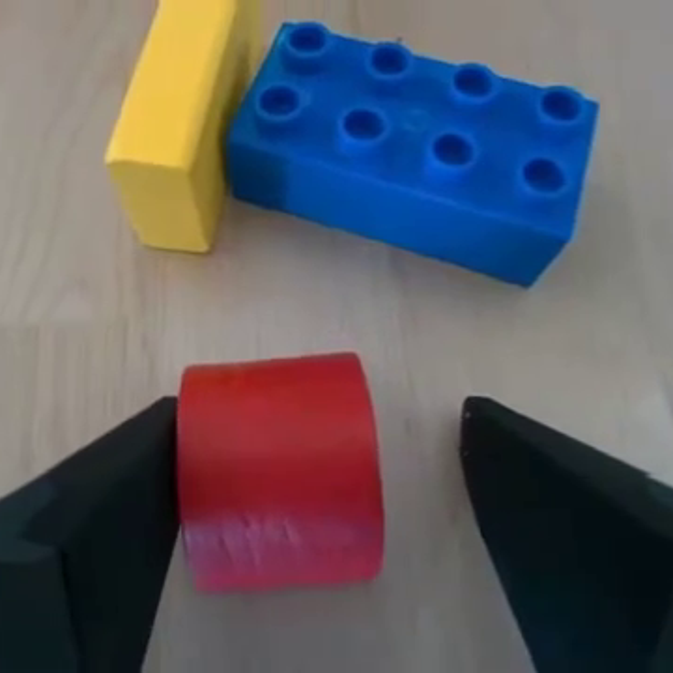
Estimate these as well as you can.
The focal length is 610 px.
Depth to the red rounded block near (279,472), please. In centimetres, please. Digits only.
8.7

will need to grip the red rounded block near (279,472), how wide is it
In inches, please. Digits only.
1.2

